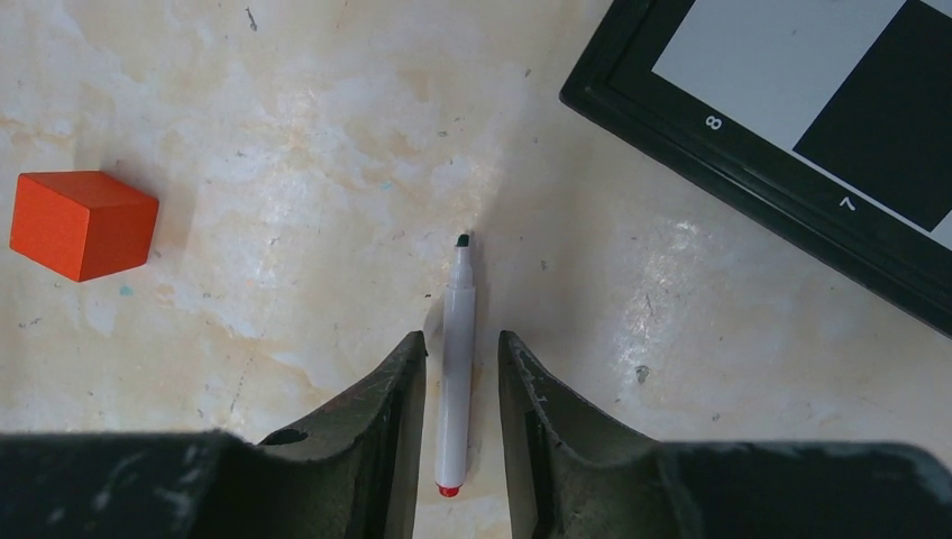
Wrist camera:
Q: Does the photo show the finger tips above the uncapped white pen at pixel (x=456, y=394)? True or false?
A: true
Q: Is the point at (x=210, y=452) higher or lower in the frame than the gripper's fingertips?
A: lower
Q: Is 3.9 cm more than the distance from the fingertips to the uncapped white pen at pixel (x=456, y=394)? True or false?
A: true
